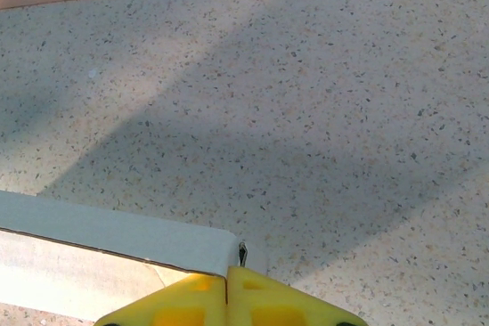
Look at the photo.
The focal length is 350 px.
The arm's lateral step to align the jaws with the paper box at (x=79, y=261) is 41 millimeters left.
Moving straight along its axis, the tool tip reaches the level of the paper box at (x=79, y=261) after 6 millimeters.
